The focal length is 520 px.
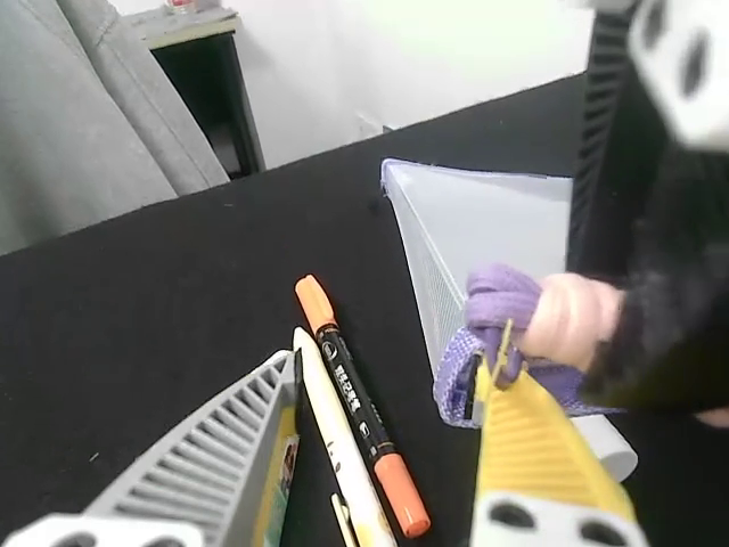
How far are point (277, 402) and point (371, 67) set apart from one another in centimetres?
103.7

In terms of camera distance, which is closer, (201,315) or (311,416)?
(311,416)

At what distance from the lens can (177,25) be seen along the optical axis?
3.420 ft

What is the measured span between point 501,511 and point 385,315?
0.605 ft

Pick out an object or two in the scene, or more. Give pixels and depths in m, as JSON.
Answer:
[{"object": "cream pen", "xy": [329, 446], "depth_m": 0.192}, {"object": "orange marker", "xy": [353, 398], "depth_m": 0.207}]

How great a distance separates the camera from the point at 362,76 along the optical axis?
3.565 feet

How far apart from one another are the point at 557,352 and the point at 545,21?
0.735 meters

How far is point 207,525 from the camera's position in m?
0.077

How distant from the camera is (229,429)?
97 mm

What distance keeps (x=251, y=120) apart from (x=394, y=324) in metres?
1.073

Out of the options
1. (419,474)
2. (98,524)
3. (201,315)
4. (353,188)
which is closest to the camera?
(98,524)

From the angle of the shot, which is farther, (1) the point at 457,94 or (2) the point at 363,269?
(1) the point at 457,94

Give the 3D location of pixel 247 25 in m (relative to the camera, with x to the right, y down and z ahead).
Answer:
(-0.218, -0.506, 1.093)

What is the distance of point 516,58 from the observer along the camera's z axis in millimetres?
757

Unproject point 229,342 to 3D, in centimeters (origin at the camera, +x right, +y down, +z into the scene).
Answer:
(-6.1, 3.8, 25.9)

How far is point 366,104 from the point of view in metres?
1.114

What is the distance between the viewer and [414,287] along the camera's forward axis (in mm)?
272

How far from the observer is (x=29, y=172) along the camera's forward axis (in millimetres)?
487
